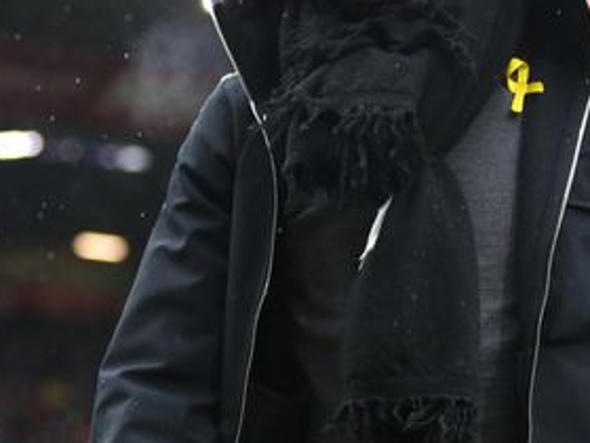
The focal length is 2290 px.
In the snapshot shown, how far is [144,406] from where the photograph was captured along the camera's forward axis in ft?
9.40

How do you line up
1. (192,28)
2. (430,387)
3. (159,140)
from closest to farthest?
(430,387), (192,28), (159,140)

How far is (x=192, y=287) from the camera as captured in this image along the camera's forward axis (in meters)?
2.93

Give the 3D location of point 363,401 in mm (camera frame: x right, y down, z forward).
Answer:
(80, 209, 2674)

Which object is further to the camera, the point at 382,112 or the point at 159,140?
the point at 159,140

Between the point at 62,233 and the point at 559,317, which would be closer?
the point at 559,317

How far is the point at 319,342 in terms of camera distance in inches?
112

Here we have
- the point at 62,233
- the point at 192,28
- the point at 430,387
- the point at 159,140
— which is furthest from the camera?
the point at 62,233

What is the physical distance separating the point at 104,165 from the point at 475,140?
86.2 feet

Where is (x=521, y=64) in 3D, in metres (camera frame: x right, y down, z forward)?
(0.29, -0.20, 2.90)

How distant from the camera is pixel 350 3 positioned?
292 cm

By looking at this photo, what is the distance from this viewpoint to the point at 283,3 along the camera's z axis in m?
3.03

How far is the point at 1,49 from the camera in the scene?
24054 mm

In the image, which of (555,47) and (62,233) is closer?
(555,47)

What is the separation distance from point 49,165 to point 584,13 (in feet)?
87.6

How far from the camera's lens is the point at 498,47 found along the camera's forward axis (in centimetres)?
286

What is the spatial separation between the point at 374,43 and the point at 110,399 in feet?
1.82

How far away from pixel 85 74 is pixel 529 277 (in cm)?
2244

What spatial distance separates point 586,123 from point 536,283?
0.76 feet

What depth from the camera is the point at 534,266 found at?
2.77 meters

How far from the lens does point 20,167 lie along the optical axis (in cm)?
2997

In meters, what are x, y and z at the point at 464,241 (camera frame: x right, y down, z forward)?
(0.20, 0.02, 2.74)

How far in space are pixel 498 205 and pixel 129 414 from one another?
0.53m
